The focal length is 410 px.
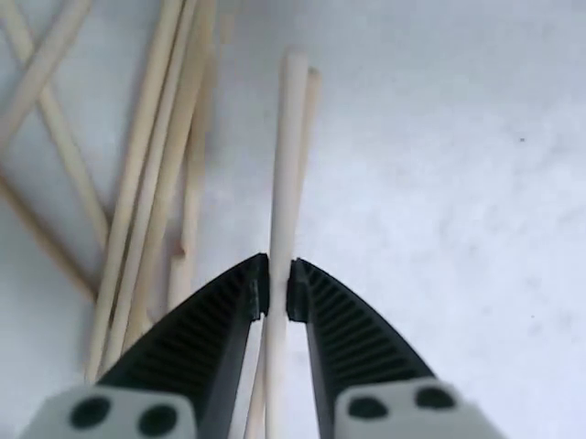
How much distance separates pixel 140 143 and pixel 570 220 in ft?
0.50

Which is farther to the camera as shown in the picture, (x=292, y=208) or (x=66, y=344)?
(x=66, y=344)

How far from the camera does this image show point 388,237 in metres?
0.15

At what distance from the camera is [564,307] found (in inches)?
6.48

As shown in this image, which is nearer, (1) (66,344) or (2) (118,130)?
(2) (118,130)

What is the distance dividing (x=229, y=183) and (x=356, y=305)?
0.213 ft

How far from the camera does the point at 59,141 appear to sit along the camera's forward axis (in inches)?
5.54

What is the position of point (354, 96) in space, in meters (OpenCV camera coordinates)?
(0.021, -0.037, 0.132)

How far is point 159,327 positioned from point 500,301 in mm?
132

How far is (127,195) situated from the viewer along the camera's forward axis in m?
0.15

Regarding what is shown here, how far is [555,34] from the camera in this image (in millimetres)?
122

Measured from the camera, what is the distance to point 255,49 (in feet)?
0.42

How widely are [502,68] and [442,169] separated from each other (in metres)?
0.04

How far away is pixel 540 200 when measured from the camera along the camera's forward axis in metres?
0.14

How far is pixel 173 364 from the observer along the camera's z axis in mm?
87

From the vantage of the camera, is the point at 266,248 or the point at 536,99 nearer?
the point at 536,99

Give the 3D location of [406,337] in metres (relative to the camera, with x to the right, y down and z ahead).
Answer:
(0.050, 0.052, 0.174)

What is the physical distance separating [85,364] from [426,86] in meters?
0.18

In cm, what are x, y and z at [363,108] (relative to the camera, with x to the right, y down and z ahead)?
(2.4, -3.4, 13.3)

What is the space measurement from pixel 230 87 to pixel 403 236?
8.1 cm

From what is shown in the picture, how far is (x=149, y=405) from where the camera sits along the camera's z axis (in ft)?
0.24
